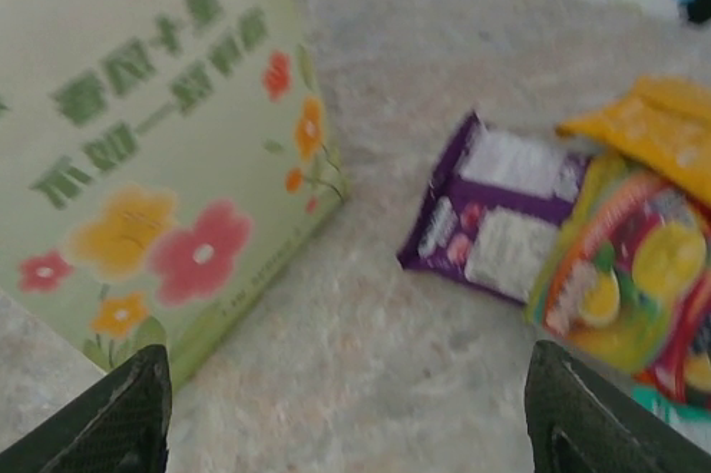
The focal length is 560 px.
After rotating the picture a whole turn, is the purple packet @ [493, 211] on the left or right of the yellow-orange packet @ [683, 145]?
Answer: left
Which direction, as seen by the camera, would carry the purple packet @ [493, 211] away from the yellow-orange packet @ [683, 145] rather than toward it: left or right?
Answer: left
